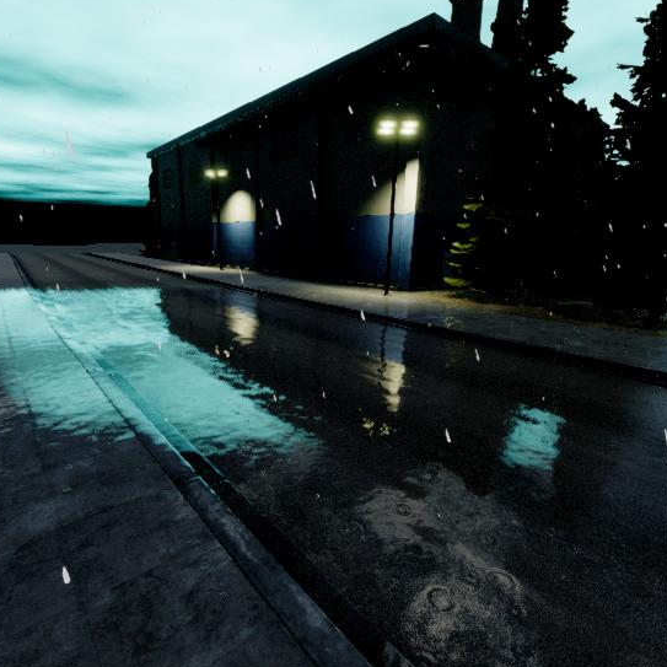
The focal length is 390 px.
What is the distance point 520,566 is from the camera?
4265 mm

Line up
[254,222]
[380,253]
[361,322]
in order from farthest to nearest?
[254,222] → [380,253] → [361,322]

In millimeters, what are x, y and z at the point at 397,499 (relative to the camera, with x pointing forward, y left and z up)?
(5314, -859, -2267)

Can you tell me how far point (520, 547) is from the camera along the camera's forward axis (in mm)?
4554

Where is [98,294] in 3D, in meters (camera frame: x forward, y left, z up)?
(23.32, 14.24, 2.35)

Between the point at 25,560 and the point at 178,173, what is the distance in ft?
192

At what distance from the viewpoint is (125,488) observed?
4.85 m

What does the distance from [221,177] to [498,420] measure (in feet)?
151

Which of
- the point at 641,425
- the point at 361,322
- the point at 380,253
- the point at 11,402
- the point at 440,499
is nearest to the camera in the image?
the point at 440,499

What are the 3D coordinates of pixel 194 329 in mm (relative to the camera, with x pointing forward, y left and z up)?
(14892, 5358, 123)

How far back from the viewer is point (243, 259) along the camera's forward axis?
44.7m

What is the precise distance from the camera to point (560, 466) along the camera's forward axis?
6.33 m

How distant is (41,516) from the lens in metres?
4.28

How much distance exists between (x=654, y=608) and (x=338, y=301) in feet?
59.9

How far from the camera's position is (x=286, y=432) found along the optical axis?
7048mm

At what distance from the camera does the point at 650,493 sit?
225 inches

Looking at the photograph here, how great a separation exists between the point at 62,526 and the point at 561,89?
28.7 metres

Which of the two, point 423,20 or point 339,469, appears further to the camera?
point 423,20

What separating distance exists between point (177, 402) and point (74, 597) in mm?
5064

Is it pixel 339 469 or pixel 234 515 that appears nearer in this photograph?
pixel 234 515

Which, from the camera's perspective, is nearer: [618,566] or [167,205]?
[618,566]

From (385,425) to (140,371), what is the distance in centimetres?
657

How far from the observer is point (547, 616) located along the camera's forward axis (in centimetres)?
370
